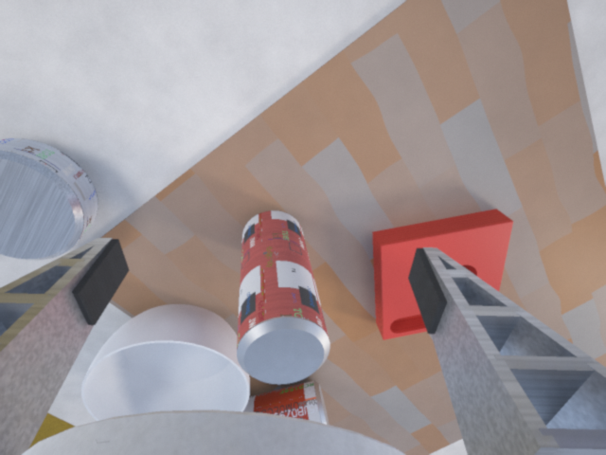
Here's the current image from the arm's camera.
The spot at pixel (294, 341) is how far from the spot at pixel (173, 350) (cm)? 22.5
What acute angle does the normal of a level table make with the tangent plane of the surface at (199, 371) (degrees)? 90
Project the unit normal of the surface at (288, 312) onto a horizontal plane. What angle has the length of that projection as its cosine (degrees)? 1
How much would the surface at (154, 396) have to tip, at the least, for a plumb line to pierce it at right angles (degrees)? 70
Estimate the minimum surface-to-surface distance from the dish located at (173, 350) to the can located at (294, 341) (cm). 6.5
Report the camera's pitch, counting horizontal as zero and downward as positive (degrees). 59
